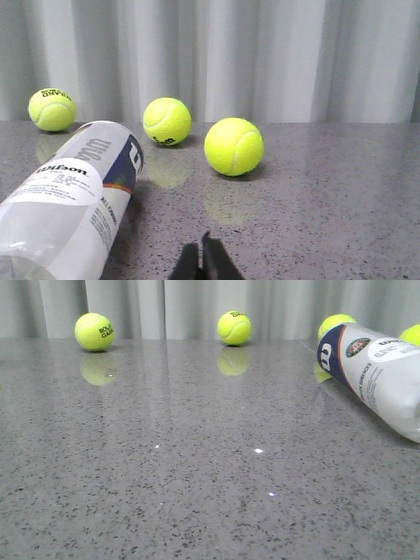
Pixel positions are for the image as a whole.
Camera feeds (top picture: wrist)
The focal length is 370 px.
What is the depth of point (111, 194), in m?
0.27
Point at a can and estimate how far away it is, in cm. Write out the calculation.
Location: (55, 228)
Opposite edges: (6, 198), (104, 264)
Size in the image = √((104 − 6)² + (264 − 198)²) = 118 px
True size ≈ 7.0 cm
Distance from the camera = focal length × true size ÷ size in the image = 370 × 7.0 ÷ 118 = 21.9 cm
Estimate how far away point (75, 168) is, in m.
0.26
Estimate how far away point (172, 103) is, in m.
0.52
